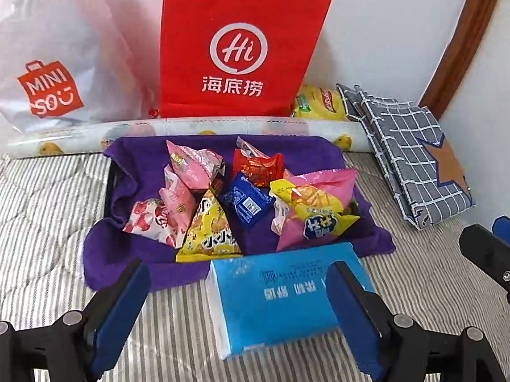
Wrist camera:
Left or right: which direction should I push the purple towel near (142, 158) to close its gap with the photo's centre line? Right
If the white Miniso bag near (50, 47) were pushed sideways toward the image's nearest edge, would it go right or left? Left
